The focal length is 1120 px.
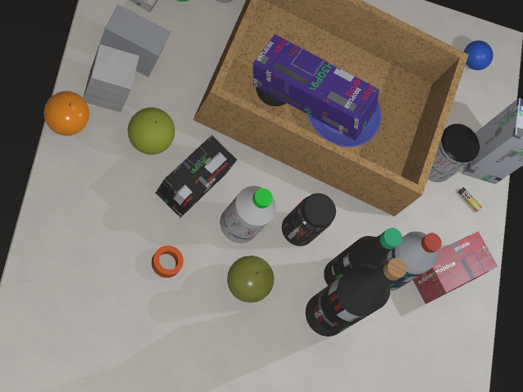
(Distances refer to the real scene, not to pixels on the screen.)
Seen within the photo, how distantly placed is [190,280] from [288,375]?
0.226 metres

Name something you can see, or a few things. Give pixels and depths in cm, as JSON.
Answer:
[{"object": "box", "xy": [315, 86], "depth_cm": 184.9}]

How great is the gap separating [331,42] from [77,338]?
735mm

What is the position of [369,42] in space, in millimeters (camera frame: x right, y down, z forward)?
(200, -285, 2067)

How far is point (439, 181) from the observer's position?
204.7 cm

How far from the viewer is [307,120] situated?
2011 mm

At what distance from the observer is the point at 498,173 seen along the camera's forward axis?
2.044m

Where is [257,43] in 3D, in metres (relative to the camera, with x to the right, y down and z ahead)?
(-0.007, -0.277, 2.033)

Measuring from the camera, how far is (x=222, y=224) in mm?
1885

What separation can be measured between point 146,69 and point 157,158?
15.8cm

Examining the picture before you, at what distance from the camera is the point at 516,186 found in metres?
3.077

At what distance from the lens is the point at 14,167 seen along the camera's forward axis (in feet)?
8.764

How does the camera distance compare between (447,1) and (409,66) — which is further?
(447,1)

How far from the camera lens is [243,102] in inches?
72.88

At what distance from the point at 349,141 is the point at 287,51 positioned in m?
0.223

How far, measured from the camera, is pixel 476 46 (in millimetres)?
2116

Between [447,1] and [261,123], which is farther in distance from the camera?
[447,1]

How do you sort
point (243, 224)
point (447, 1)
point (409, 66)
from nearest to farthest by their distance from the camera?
point (243, 224) → point (409, 66) → point (447, 1)
